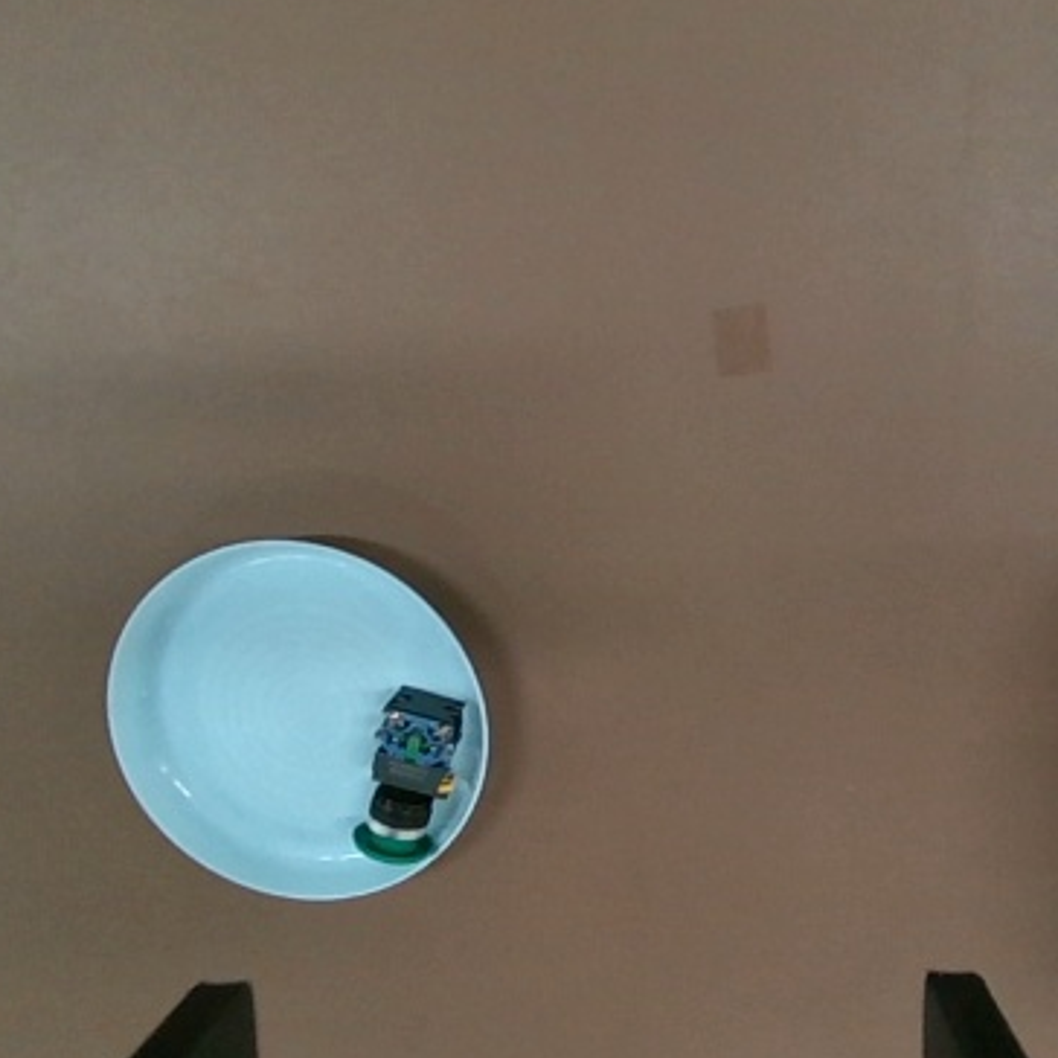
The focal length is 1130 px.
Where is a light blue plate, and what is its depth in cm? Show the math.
Location: (257, 667)
Edges: (123, 632), (471, 806)
Apparent span = √((471 - 123)² + (806 - 632)²) = 389 px
Real span ≈ 18.4 cm
Distance from the camera = focal length × real span / apparent span = 1130 × 18.4 / 389 = 53.4 cm
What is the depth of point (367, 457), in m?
0.520
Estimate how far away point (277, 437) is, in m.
0.520
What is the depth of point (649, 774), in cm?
55.0
